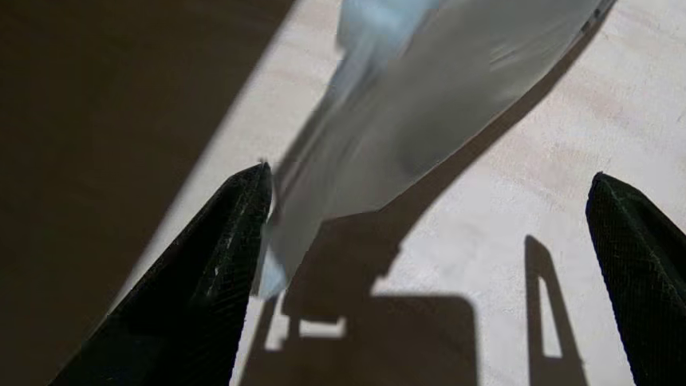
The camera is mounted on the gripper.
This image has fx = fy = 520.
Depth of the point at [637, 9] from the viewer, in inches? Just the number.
8.3
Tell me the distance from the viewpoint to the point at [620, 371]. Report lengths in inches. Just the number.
6.8
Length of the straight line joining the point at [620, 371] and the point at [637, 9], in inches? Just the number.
5.9
